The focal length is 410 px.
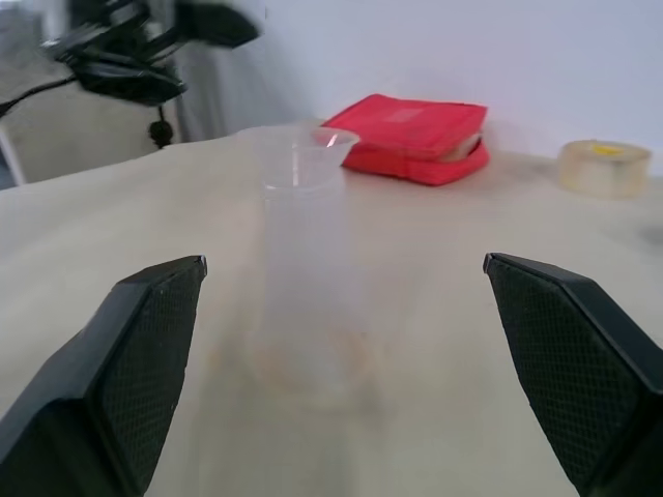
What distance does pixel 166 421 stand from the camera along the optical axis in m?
0.074

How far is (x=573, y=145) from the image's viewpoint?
583mm

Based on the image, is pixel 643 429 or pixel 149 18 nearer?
pixel 643 429

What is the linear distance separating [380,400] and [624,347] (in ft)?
0.643

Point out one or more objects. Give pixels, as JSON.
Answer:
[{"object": "funnel", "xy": [297, 138]}]

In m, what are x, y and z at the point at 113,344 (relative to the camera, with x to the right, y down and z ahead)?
(-0.031, 0.015, 0.060)

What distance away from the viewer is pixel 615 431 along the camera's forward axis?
60mm

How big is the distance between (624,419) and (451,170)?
1.827 feet

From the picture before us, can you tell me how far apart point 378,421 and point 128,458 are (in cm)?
18.6

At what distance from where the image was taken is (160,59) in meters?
0.290

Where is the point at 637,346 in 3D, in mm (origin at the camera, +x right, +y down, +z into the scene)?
(47, 15, 61)

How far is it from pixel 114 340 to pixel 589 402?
75mm

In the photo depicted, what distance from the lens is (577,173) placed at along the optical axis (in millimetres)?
547

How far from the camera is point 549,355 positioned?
0.074 meters

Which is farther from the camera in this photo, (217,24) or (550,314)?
(217,24)

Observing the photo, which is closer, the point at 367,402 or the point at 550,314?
the point at 550,314

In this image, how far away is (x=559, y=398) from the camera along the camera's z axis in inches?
2.81

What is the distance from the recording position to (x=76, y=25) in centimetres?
26.7
